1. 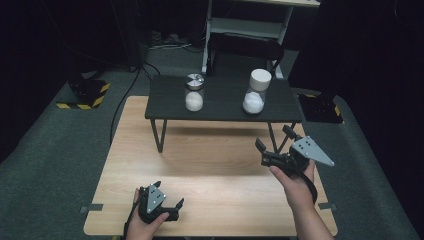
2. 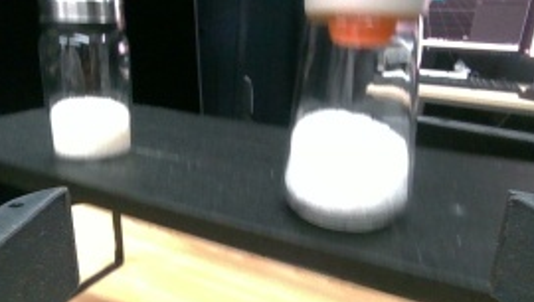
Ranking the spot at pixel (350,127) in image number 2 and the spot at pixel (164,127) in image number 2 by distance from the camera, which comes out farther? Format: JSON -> {"value": "spot at pixel (164,127) in image number 2"}
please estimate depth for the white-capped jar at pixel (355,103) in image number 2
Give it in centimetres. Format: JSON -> {"value_cm": 20.4}
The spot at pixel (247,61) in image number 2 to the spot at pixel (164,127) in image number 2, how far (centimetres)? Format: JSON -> {"value_cm": 156.1}
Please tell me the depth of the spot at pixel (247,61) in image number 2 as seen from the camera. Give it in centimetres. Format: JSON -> {"value_cm": 190.2}
